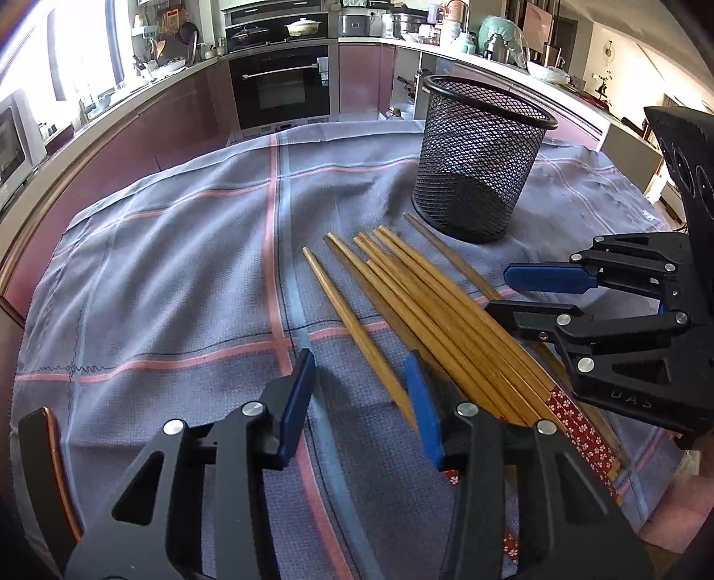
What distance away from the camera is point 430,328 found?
136 mm

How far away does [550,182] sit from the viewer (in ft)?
0.798

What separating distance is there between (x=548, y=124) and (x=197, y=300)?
225 mm

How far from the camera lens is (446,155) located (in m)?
0.148

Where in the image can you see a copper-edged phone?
[49,469]

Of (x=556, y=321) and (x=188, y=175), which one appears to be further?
(x=188, y=175)

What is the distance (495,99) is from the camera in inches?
6.07

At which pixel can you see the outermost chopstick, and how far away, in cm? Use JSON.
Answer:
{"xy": [357, 339], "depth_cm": 13.3}

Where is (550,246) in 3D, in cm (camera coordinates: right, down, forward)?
(15.4, -3.4, 18.0)

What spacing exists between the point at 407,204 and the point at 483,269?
7.6 centimetres

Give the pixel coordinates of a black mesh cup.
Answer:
(482, 161)

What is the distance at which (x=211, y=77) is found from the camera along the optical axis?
1303 mm

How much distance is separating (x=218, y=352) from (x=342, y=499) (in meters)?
0.091

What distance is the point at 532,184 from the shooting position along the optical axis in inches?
9.23

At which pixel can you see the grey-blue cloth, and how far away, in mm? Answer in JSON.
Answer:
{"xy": [179, 268], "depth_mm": 152}

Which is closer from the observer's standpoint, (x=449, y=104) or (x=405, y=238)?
(x=449, y=104)

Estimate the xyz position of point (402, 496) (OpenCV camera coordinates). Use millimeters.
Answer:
(18, 87, 89)

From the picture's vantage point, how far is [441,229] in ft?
0.603

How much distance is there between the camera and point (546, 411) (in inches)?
4.16

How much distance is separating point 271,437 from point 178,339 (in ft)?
0.313

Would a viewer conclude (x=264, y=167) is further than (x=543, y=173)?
No
